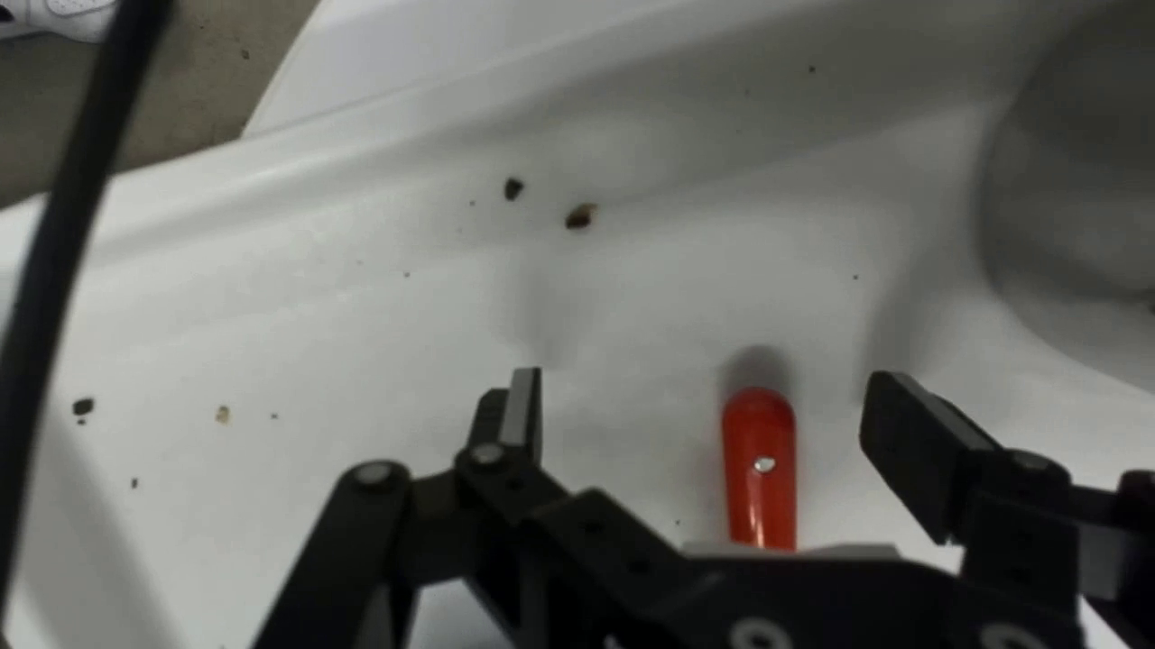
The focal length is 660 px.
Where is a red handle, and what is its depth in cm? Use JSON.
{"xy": [760, 413], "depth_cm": 16.6}
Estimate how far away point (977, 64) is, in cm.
15.5
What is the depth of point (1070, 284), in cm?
15.8
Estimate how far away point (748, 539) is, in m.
0.174
